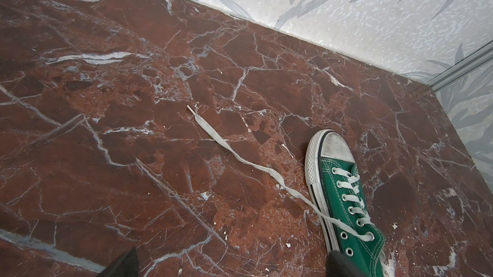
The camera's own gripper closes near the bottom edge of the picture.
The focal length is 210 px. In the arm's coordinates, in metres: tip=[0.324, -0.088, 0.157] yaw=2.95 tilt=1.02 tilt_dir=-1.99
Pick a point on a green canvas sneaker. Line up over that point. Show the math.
Green canvas sneaker: at (332, 175)
Going straight down, the gripper lands at: (177, 268)
Gap right in the picture ≈ 0.196 m
Gap up in the picture ≈ 0.107 m
Picture right, in the arm's axes = (cos(yaw), sin(yaw)) = (cos(2.95), sin(2.95)) = (-0.982, 0.190)
Picture up, in the arm's axes = (-sin(yaw), cos(yaw)) = (-0.190, -0.982)
Move = gap right × picture right + gap up × picture up = 0.196 × (-0.982, 0.190) + 0.107 × (-0.190, -0.982) = (-0.213, -0.068) m
Target = tip + move = (0.324, -0.088) + (-0.213, -0.068) = (0.111, -0.156) m
Length of the move = √((-0.213)² + (-0.068)²) = 0.224 m
Already lined up (within 0.02 m)? 0.224 ≥ 0.02, so no
